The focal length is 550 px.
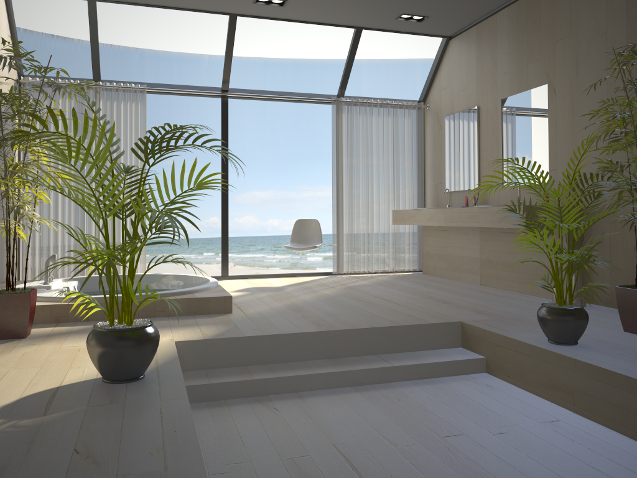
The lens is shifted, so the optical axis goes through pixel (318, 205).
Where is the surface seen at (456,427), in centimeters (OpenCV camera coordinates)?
(63, 101, 250)

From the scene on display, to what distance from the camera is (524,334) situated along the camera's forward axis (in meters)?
3.22

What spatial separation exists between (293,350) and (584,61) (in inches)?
127

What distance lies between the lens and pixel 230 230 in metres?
16.4

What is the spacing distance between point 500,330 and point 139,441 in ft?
7.62

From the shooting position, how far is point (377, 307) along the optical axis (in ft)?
13.9

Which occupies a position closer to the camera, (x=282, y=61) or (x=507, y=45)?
(x=507, y=45)

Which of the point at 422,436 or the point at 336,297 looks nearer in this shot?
the point at 422,436

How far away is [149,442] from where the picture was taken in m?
1.70

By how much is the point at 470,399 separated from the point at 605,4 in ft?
10.5

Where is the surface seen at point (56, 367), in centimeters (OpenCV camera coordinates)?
(-122, 75, 256)

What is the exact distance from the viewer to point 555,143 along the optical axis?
471 cm

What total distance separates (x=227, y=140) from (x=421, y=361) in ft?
12.2

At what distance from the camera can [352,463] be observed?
2.14 meters

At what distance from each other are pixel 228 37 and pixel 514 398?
14.6 ft

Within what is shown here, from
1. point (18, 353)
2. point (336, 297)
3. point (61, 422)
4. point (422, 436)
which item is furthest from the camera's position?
point (336, 297)

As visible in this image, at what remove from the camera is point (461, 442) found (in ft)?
7.66

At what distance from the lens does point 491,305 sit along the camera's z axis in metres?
4.29

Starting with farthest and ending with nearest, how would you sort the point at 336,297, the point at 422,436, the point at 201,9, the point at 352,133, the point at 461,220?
the point at 352,133
the point at 201,9
the point at 461,220
the point at 336,297
the point at 422,436

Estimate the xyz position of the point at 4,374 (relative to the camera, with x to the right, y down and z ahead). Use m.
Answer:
(-1.40, 0.75, 2.45)

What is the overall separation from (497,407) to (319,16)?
4239 millimetres

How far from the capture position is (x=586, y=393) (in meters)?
2.60

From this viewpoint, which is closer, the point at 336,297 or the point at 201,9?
the point at 336,297
